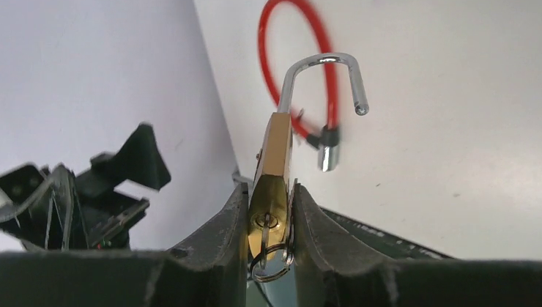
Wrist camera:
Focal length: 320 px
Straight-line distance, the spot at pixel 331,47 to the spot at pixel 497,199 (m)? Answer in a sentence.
distance from the spot at pixel 331,47 to the spot at pixel 497,199 is roughly 0.232 m

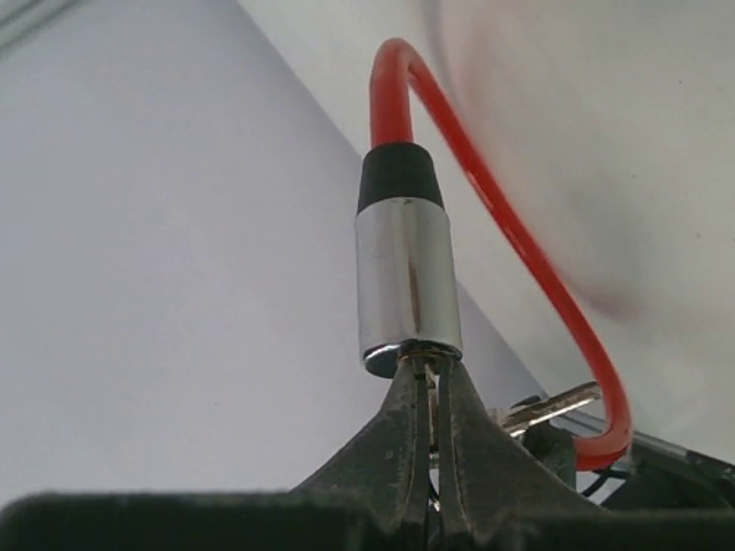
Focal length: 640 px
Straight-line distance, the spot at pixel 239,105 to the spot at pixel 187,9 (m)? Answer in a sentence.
distance from the spot at pixel 239,105 to the spot at pixel 187,9 is roughly 0.132 m

